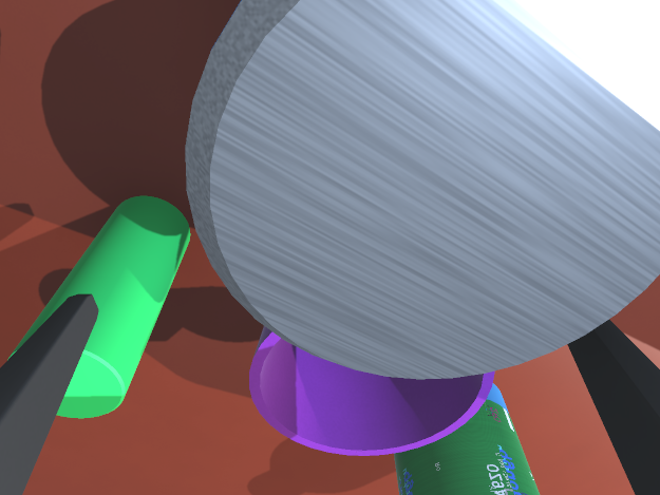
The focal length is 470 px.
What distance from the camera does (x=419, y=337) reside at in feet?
0.248

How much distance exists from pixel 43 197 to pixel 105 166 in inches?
1.20

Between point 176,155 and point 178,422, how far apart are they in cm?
16.6

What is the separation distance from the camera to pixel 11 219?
18.9 cm

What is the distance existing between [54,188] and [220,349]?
10.4 cm

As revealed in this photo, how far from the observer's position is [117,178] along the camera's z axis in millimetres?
180

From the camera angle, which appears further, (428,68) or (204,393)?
(204,393)

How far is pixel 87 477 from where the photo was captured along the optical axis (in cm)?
29.9

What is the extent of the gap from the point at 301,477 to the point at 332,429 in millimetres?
178

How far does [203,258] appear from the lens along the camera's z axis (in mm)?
202

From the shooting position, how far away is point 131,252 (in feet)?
0.507

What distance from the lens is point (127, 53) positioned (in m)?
0.154

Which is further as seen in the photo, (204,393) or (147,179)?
(204,393)

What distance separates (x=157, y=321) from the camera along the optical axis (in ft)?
0.730

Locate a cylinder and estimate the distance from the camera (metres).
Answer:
[123, 297], 0.140 metres

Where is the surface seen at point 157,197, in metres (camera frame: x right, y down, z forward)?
(-0.068, -0.020, 0.185)

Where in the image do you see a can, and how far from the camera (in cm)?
(434, 171), 5.9 cm

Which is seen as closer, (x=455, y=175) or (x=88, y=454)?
(x=455, y=175)

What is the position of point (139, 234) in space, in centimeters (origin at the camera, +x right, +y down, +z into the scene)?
(-6.6, -0.4, 16.3)
